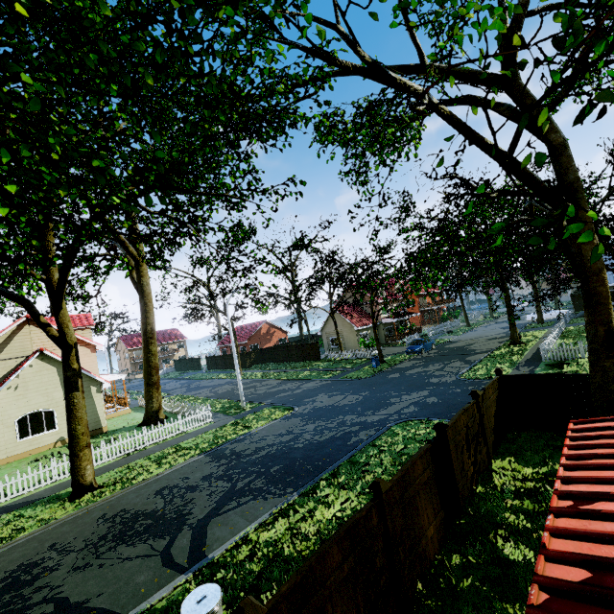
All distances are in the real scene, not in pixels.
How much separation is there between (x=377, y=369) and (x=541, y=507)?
20.8m

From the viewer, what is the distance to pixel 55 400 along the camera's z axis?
20516 millimetres

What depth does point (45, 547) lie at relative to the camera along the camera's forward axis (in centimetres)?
949

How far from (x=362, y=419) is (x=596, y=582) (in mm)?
14692

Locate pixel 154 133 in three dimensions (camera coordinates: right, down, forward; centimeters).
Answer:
(-199, -226, 401)

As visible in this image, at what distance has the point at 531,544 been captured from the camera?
19.9 ft

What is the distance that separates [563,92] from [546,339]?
19193 mm

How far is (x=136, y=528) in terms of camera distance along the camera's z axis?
9.62 meters

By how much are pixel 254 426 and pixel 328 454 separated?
21.7 ft

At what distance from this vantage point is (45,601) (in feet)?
23.9

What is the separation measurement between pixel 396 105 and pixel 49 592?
1619 cm

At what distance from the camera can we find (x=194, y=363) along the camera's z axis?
57656mm

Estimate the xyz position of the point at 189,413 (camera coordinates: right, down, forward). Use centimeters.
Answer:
(-861, 777, 2250)

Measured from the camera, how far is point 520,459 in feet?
30.0

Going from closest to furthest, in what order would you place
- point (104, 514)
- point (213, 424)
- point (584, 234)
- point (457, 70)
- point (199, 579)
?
point (584, 234)
point (199, 579)
point (457, 70)
point (104, 514)
point (213, 424)

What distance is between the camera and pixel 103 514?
10844 millimetres

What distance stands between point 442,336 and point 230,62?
41465 mm

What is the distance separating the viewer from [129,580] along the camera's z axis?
293 inches

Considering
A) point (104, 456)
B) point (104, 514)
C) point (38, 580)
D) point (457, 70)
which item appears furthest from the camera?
point (104, 456)

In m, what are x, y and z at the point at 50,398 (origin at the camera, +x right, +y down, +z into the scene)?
(-17.02, 6.08, 20.36)

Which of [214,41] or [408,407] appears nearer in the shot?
[214,41]

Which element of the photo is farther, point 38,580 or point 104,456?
point 104,456

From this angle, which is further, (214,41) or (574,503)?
(214,41)
